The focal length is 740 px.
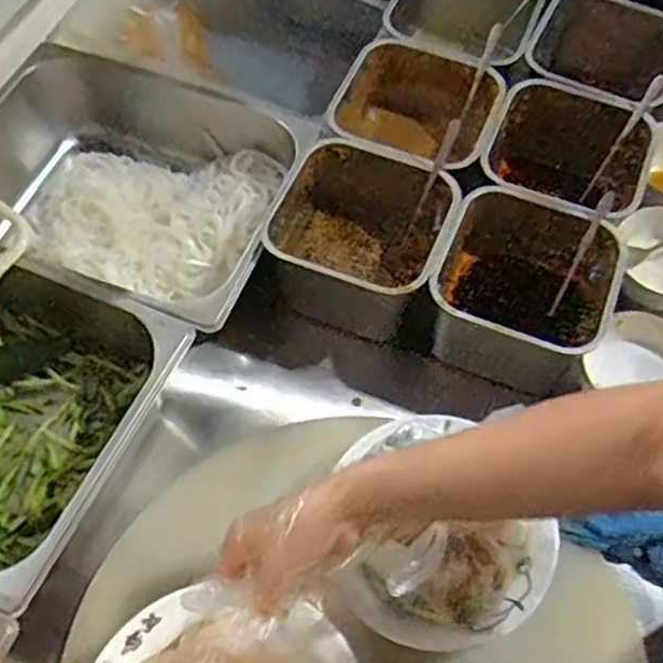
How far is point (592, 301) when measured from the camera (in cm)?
71.5

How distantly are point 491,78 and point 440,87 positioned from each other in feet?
0.194

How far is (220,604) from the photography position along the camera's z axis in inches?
20.28

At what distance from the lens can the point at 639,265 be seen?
0.753 metres

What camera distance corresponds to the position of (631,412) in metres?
0.420

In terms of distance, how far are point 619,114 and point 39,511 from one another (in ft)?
2.263

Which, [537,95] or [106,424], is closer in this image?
[106,424]

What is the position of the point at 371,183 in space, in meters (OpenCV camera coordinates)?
(0.041, -0.149, 0.757)

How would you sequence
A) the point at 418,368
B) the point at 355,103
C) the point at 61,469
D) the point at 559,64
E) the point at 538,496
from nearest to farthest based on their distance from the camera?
1. the point at 538,496
2. the point at 61,469
3. the point at 418,368
4. the point at 355,103
5. the point at 559,64

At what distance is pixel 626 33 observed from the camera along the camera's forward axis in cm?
87.4

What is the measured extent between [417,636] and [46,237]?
523mm

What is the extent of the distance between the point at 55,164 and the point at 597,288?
61.1 centimetres

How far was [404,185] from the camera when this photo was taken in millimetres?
749

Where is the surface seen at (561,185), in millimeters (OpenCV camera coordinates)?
(267, -169, 857)

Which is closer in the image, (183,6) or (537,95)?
(537,95)

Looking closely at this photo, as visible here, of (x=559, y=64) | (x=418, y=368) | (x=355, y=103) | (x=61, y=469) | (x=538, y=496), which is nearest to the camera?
(x=538, y=496)

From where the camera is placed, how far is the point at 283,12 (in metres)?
0.962

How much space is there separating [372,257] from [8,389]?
0.373m

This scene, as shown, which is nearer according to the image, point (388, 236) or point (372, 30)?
point (388, 236)

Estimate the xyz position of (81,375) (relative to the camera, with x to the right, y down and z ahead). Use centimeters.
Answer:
(-23.5, 4.2, 70.9)

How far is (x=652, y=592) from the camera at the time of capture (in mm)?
617

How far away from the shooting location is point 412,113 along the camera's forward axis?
870mm

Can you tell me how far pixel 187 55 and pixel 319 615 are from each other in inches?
26.90
